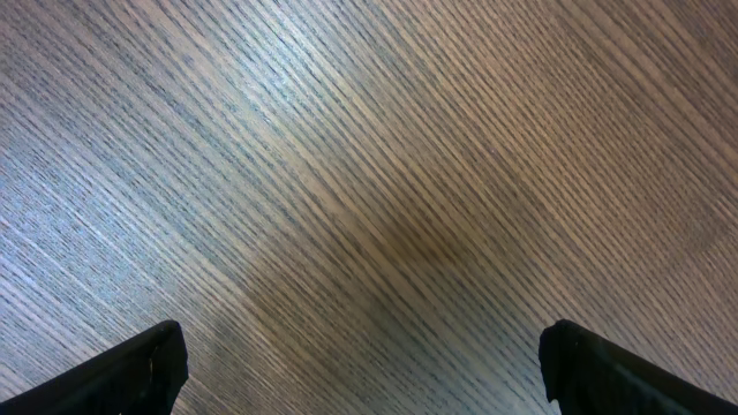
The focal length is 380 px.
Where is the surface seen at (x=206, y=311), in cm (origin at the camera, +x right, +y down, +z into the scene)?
(-5.3, 3.4, 12.1)

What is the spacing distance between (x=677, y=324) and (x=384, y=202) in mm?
110

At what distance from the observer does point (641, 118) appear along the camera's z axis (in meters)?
0.121

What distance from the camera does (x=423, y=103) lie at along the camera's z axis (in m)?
0.118

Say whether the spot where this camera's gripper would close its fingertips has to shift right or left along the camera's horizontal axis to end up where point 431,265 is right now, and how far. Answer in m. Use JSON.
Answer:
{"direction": "right", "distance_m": 0.021}

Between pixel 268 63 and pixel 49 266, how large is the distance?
9.5 cm

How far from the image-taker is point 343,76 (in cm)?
11.6

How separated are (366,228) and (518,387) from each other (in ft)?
0.251

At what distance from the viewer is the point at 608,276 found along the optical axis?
0.412ft

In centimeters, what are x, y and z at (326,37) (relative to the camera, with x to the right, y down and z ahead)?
(-1.4, -5.3, 11.5)

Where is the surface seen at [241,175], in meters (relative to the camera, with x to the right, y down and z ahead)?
(-0.041, -0.010, 0.118)

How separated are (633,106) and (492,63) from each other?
0.049 metres

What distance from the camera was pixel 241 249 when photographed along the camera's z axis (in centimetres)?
12.0

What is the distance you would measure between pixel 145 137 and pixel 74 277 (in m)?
0.051

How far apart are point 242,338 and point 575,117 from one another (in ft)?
0.428

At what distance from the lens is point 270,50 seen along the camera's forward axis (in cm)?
11.5

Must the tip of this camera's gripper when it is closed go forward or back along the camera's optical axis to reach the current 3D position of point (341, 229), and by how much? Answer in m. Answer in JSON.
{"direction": "forward", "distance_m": 0.026}

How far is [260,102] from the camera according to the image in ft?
0.381

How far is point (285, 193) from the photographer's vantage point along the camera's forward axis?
0.119 m

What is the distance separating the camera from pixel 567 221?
12.3 centimetres

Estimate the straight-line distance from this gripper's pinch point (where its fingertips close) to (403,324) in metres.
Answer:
0.032

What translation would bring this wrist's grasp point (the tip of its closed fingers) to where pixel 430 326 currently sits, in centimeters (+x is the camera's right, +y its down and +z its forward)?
(2.1, 0.6, 3.0)
